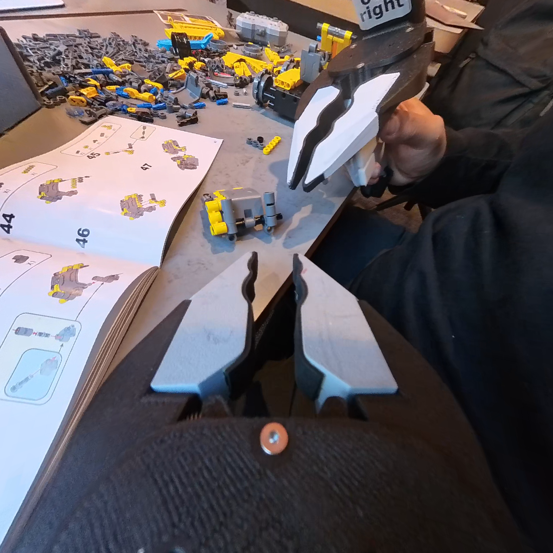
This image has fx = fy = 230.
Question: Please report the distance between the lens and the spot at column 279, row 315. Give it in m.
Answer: About 0.163 m

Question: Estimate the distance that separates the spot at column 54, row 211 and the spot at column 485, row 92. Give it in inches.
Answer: About 46.4 in

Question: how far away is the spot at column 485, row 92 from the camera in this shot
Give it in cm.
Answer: About 76.5 cm

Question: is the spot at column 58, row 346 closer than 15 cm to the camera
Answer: Yes

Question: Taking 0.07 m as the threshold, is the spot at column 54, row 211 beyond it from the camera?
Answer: Yes

